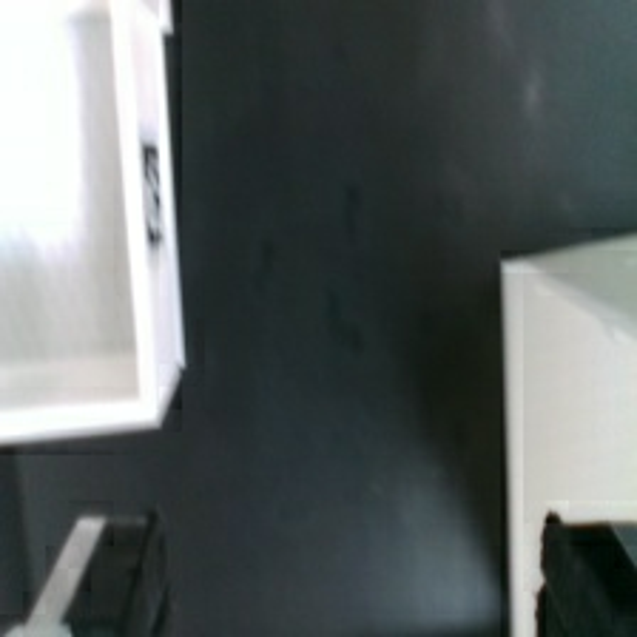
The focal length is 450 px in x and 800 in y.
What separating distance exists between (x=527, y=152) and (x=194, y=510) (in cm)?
17.4

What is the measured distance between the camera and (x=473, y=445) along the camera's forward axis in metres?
0.212

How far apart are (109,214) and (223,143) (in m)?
0.050

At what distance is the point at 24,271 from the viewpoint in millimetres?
186

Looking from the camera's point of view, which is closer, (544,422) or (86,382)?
(86,382)

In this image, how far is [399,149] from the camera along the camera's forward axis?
0.194 meters

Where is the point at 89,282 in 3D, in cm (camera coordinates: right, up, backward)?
(-9.8, 0.7, -18.9)

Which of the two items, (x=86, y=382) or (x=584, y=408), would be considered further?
(x=584, y=408)

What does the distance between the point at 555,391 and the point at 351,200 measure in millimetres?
110

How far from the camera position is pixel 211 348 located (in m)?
0.196

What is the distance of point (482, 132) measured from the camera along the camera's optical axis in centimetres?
19.7

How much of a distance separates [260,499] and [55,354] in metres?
0.094

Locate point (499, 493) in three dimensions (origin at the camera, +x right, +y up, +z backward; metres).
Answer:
(0.084, -0.048, -0.216)

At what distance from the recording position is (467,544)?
217 millimetres

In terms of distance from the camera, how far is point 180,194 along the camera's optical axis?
0.617 feet

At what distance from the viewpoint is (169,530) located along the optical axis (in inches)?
8.01

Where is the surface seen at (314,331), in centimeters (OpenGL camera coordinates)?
(-0.4, -0.4, -19.9)

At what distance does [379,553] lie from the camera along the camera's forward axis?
0.701ft

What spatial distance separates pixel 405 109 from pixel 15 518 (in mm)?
197

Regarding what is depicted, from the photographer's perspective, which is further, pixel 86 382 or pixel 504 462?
pixel 504 462

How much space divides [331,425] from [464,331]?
6.6 cm
